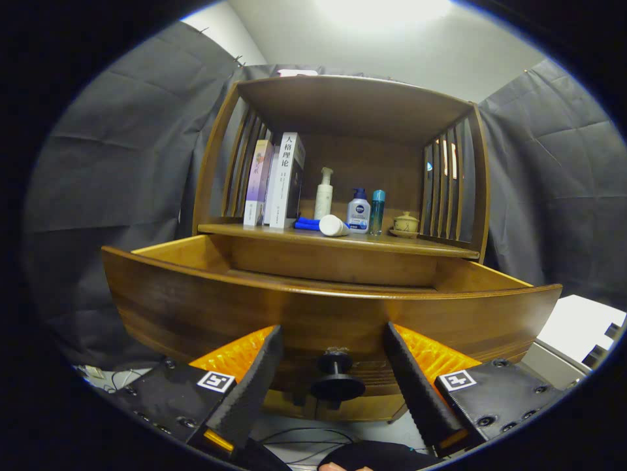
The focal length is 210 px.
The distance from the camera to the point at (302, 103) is 432 millimeters.
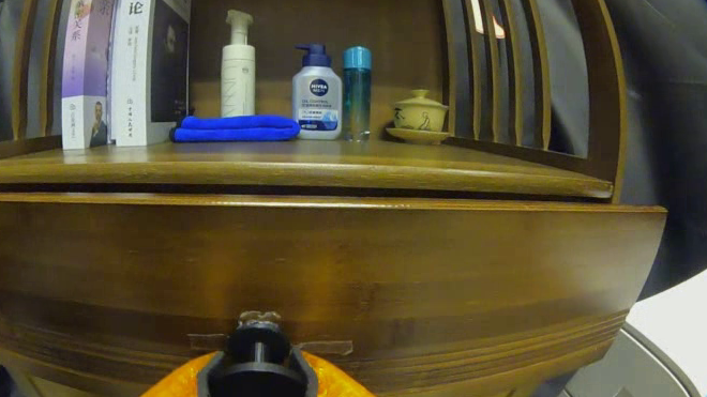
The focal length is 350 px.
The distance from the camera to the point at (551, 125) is 319 millimeters.
